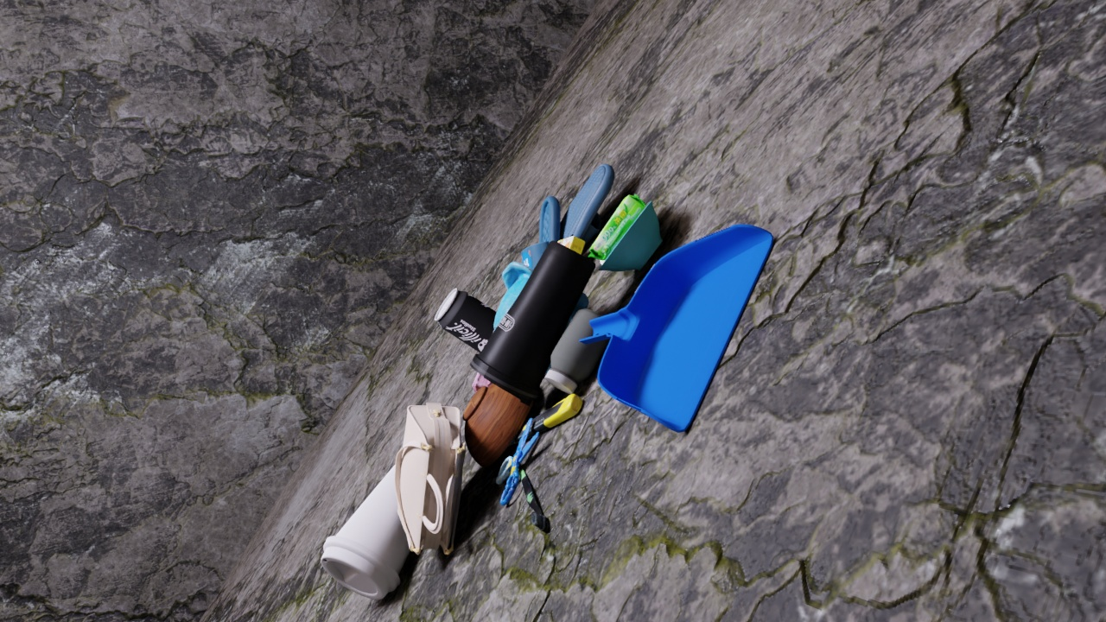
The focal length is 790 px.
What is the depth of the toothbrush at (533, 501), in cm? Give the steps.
Edges: (519, 470), (548, 532)
Real span across the view ≈ 8.6 cm
Span in the image = √((548 - 519)² + (532 - 470)²) = 68 px
Distance from the camera = focal length × real span / span in the image = 790 × 8.6 / 68 = 99.9 cm
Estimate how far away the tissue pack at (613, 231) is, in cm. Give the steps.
Edges: (639, 196), (592, 257)
Real span across the view ≈ 11.4 cm
Span in the image = √((639 - 592)² + (257 - 196)²) = 77 px
Distance from the camera = focal length × real span / span in the image = 790 × 11.4 / 77 = 117.0 cm
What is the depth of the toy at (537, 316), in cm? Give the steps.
Edges: (568, 249), (498, 385)
Real span across the view ≈ 23.2 cm
Span in the image = √((568 - 498)² + (385 - 249)²) = 153 px
Distance from the camera = focal length × real span / span in the image = 790 × 23.2 / 153 = 119.8 cm
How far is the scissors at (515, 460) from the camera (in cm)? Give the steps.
Edges: (534, 420), (499, 500)
Real span across the view ≈ 11.9 cm
Span in the image = √((534 - 499)² + (500 - 420)²) = 87 px
Distance from the camera = focal length × real span / span in the image = 790 × 11.9 / 87 = 108.1 cm
